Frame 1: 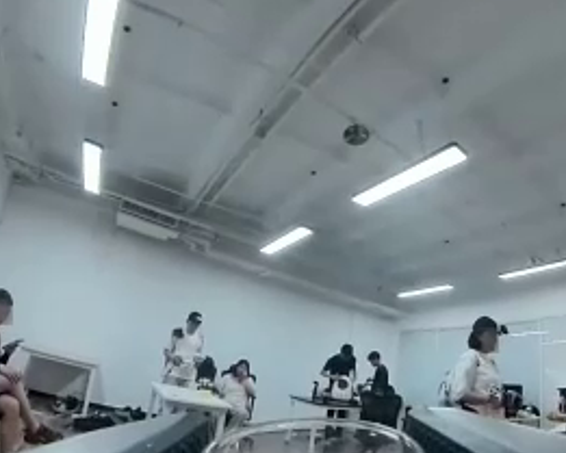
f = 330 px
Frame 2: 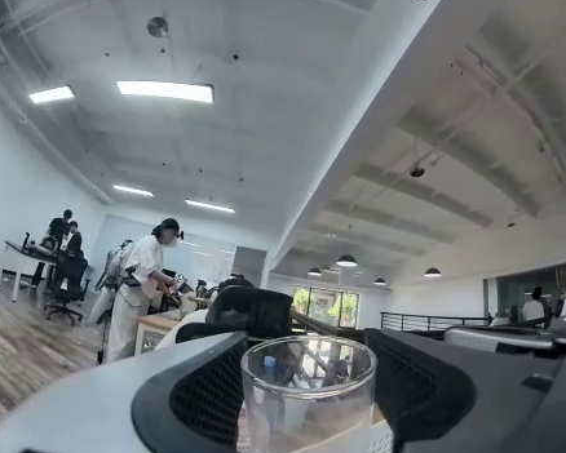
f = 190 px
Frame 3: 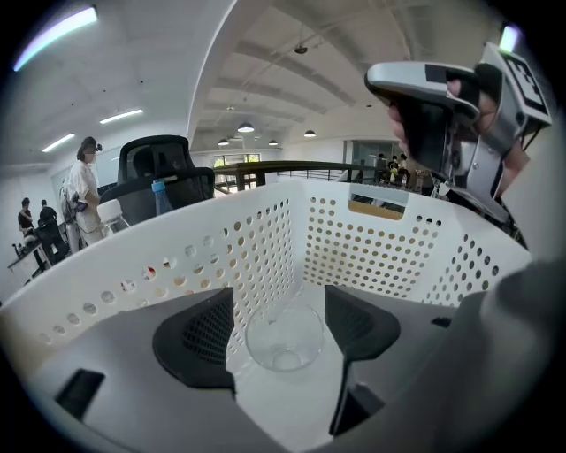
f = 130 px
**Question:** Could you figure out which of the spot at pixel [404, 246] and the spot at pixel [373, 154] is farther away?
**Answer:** The spot at pixel [373, 154]

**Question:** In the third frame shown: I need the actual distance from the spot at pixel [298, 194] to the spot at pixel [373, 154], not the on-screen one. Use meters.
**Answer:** 7.42 meters

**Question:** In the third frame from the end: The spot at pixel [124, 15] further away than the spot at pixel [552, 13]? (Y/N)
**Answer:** Y

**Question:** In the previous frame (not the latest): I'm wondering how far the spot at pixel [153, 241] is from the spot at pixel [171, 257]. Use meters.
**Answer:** 3.96 meters

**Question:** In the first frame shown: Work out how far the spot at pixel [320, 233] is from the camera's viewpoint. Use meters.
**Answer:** 5.90 meters

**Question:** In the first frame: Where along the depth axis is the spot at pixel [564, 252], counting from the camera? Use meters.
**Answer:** 4.45 meters

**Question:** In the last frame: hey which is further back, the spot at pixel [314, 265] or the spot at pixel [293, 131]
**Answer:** The spot at pixel [293, 131]

